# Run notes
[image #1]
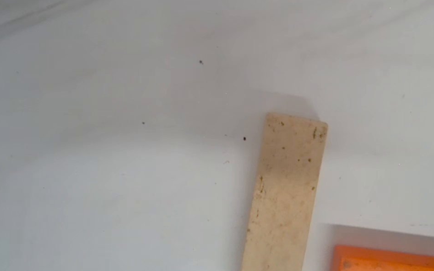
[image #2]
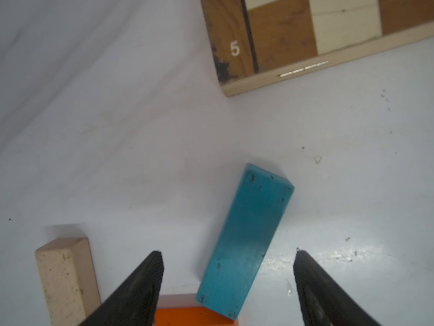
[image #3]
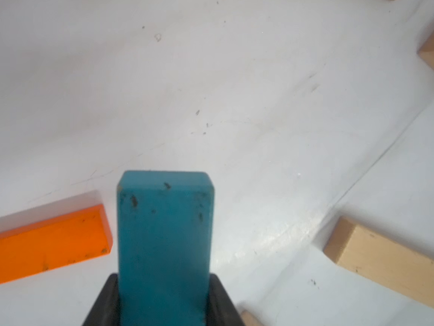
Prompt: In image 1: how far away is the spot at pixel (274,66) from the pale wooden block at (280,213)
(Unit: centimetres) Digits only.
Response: 7

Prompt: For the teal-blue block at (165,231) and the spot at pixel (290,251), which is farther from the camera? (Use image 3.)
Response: spot at pixel (290,251)

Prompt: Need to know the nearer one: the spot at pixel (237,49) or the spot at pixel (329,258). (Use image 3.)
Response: spot at pixel (237,49)

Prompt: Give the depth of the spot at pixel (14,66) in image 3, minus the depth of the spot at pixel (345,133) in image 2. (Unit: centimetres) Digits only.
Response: 3

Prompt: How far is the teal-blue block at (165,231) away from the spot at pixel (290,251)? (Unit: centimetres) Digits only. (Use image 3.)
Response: 15

